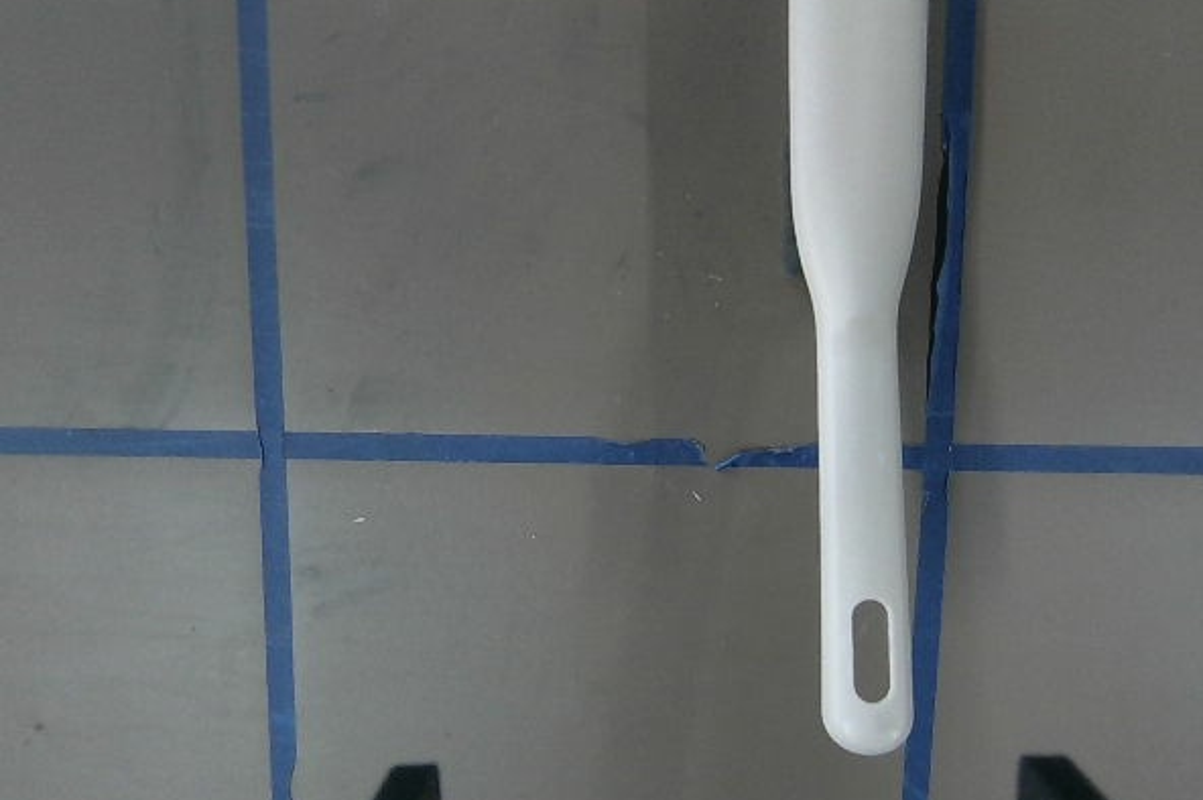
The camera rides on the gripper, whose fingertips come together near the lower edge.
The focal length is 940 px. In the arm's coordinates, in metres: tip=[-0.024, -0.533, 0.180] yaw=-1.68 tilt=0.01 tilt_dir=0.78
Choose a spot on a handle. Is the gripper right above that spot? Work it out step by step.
Handle: pixel (860, 451)
Spot straight below the gripper: (694, 558)
Gap right in the picture ≈ 0.045 m
Gap up in the picture ≈ 0.046 m
Picture right, in the arm's axes = (cos(yaw), sin(yaw)) = (cos(-1.68), sin(-1.68)) = (-0.109, -0.994)
Picture up, in the arm's axes = (-sin(yaw), cos(yaw)) = (0.994, -0.109)
Move = gap right × picture right + gap up × picture up = 0.045 × (-0.109, -0.994) + 0.046 × (0.994, -0.109) = (0.041, -0.050) m
New position = tip + move = (-0.024, -0.533) + (0.041, -0.050) = (0.017, -0.583) m
Length of the move = √(0.041² + (-0.050)²) = 0.065 m
Lined up (within 0.02 m)? 0.065 ≥ 0.02, so no
